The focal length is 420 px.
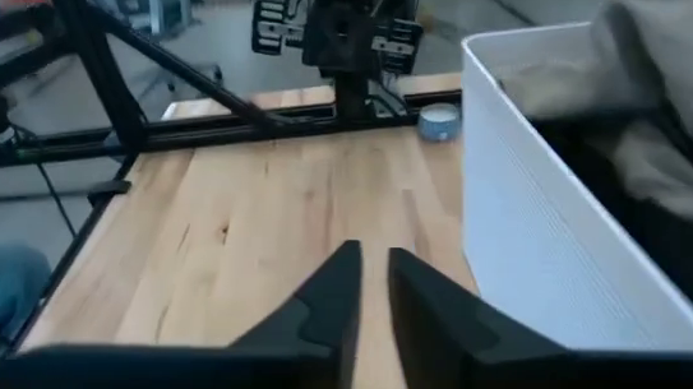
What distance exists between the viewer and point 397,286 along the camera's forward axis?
0.093 metres

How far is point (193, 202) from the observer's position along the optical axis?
56.9 centimetres

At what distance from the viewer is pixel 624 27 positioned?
0.233 m

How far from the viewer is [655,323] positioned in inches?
6.32

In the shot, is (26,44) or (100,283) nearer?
(100,283)

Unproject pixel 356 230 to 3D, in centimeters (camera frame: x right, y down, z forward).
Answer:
(1.2, 4.3, 49.8)

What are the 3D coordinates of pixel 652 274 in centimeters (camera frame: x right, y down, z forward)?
(11.6, 3.0, 15.9)

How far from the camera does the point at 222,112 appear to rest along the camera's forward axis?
2.384 feet

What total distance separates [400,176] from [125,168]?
436 millimetres

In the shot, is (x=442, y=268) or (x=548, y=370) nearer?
(x=548, y=370)

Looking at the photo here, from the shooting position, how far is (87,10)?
1.772 ft

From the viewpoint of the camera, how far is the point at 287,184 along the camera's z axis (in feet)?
1.906

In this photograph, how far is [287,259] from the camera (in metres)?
0.472

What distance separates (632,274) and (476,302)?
13.6 cm

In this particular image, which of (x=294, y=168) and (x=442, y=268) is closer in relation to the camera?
(x=442, y=268)

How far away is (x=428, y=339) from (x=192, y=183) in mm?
585

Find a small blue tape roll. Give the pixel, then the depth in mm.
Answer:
(439, 123), 615 mm

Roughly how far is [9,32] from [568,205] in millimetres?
871
